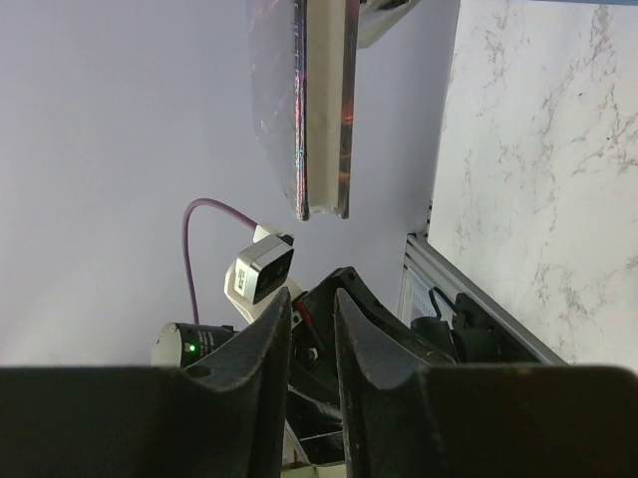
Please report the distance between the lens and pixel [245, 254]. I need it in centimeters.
It's roughly 28.4 centimeters from the lens.
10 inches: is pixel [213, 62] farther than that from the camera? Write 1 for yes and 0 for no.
1
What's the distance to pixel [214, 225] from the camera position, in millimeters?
722 millimeters from the camera.
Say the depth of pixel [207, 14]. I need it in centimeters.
58.4 centimeters from the camera.
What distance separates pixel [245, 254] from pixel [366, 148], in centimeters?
roughly 50.4 centimeters
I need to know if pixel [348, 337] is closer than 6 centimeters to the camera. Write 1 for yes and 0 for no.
0
